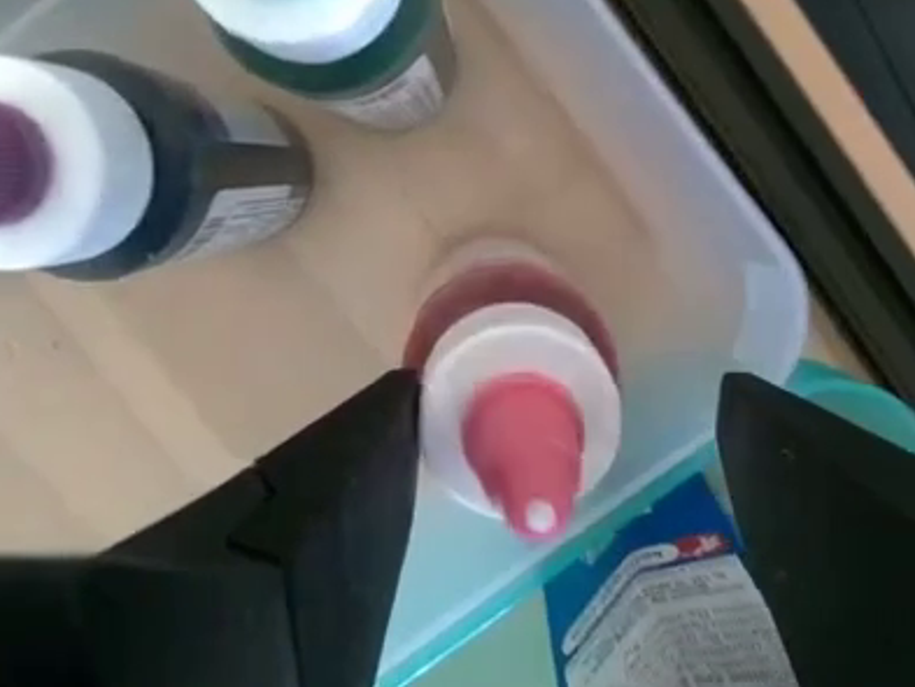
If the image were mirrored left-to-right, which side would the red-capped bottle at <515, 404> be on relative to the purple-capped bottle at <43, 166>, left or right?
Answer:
Left.
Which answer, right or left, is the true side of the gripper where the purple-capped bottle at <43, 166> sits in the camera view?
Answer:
Left.
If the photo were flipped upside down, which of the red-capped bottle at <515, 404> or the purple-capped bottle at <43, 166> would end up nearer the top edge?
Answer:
The red-capped bottle.
